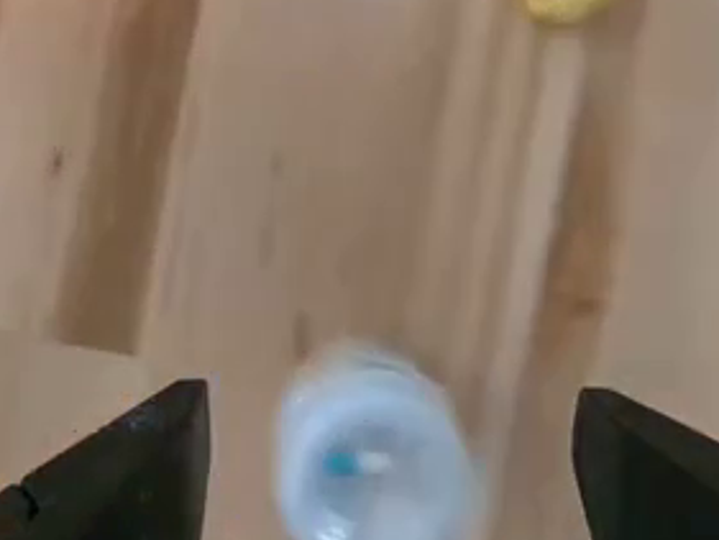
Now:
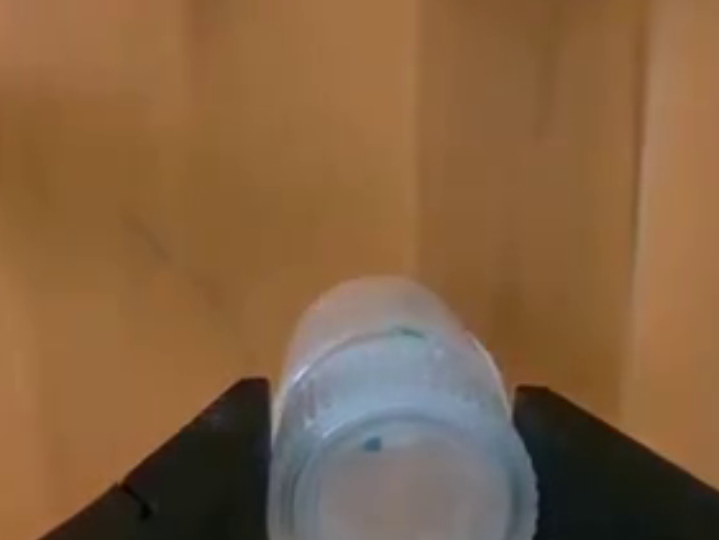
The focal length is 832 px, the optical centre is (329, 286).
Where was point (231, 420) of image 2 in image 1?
on the gripper
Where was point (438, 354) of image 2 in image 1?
moved
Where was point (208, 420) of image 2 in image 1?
on the gripper
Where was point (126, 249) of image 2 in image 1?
out of view
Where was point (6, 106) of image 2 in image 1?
out of view
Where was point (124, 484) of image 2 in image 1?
on the gripper
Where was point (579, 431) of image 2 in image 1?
on the gripper
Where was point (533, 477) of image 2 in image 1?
on the gripper
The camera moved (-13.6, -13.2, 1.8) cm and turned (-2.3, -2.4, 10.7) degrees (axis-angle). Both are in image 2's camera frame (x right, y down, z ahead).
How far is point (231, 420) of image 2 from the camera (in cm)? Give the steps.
Same point in image 1: it moves with the camera, so can't triangulate
Depth by eye ~ 9.4 cm
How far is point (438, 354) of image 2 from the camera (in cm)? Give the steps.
Same point in image 1: it moved, so can't triangulate
Depth by eye ~ 10.1 cm
